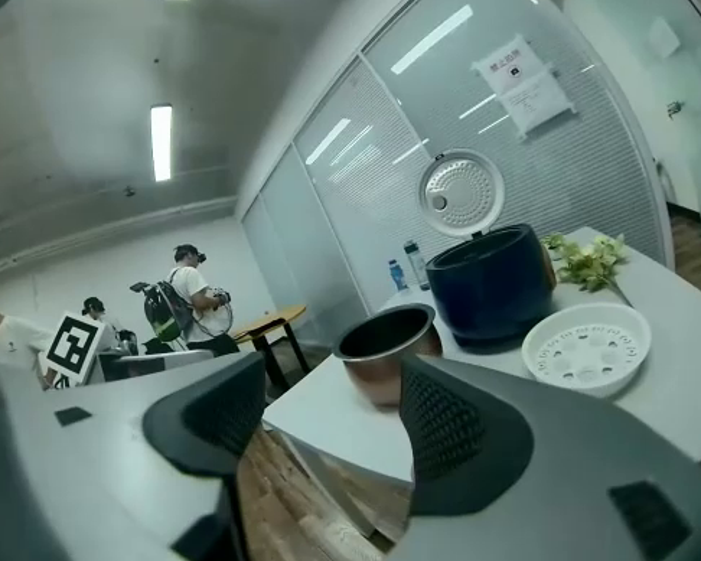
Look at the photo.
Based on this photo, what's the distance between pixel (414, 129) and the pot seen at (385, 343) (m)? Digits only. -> 1.317
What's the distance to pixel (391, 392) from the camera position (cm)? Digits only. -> 39.5
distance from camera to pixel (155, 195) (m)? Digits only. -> 2.554
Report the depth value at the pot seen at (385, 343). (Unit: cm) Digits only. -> 57.4
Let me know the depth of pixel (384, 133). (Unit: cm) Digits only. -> 131.6
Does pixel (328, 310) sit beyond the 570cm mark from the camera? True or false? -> false
